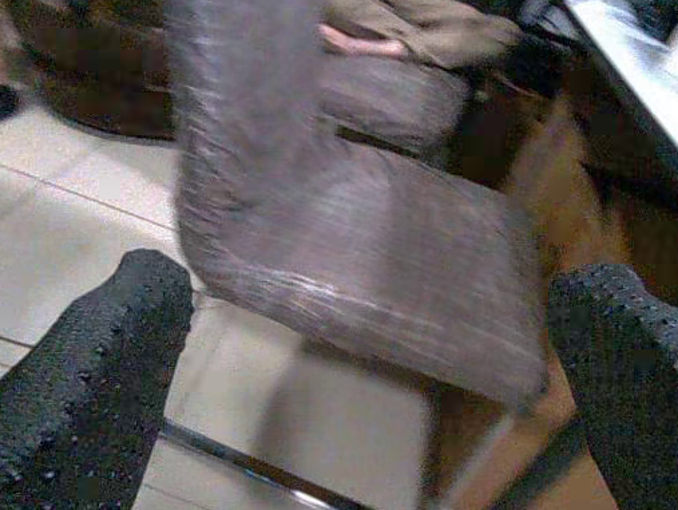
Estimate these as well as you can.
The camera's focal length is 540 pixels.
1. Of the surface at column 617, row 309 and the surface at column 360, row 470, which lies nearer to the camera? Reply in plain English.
Between the surface at column 617, row 309 and the surface at column 360, row 470, the one closer to the camera is the surface at column 617, row 309.
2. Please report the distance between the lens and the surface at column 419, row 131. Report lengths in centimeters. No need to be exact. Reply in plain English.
The z-distance from the camera to the surface at column 419, row 131 is 106 centimeters.
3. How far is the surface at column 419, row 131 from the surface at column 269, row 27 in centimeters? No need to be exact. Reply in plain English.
A string stretched from the surface at column 419, row 131 to the surface at column 269, row 27 would measure 49 centimeters.
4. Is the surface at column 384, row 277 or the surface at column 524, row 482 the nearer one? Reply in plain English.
The nearer to the camera, of the surface at column 384, row 277 and the surface at column 524, row 482, is the surface at column 524, row 482.
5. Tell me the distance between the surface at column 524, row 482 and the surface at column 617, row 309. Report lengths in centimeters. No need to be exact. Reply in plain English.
The Euclidean distance from the surface at column 524, row 482 to the surface at column 617, row 309 measures 56 centimeters.
